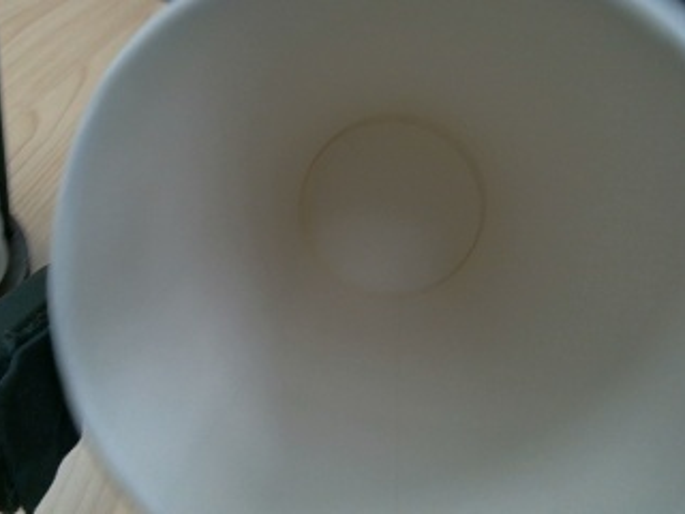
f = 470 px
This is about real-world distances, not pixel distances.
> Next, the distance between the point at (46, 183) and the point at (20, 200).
0.7in
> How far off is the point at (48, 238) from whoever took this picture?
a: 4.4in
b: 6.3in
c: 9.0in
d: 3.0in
c: 9.0in
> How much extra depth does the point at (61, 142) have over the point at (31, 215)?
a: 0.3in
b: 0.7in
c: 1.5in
c: 1.5in
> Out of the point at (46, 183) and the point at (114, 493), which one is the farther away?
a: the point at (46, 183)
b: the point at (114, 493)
a: the point at (46, 183)
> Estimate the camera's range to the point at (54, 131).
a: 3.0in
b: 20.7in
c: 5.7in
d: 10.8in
d: 10.8in
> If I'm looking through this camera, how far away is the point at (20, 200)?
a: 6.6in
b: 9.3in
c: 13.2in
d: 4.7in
b: 9.3in
